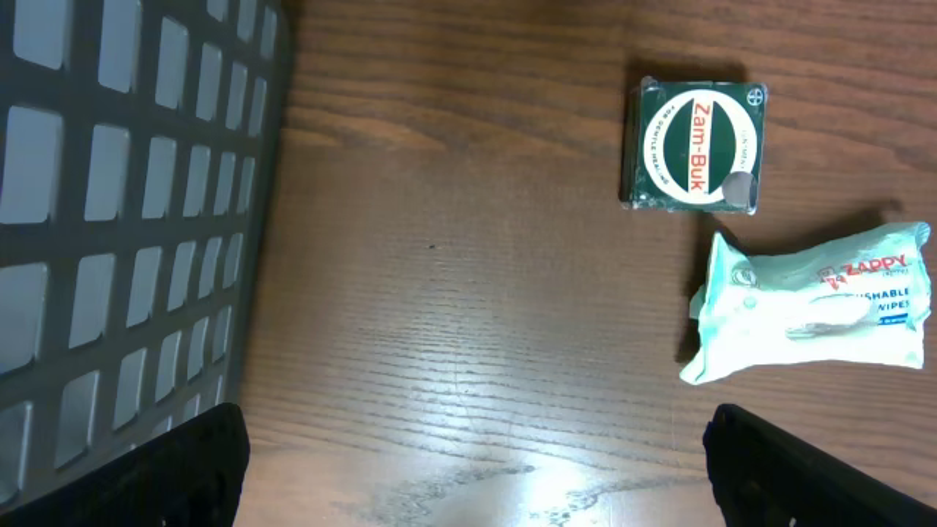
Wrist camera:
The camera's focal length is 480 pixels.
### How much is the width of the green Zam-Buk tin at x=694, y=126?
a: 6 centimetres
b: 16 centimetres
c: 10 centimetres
a

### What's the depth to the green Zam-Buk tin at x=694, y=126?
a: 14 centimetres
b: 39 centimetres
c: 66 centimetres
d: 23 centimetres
d

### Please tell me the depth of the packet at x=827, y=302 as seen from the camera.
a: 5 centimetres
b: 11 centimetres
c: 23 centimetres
c

